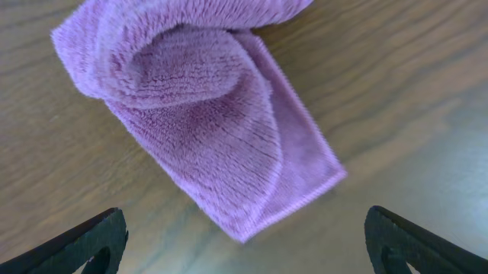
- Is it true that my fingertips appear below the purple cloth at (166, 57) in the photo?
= yes
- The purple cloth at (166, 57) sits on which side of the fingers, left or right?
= left
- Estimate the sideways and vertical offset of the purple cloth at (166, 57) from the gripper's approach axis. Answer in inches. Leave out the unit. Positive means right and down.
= (-1.8, -2.1)
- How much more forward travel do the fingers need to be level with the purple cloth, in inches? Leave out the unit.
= 3.2
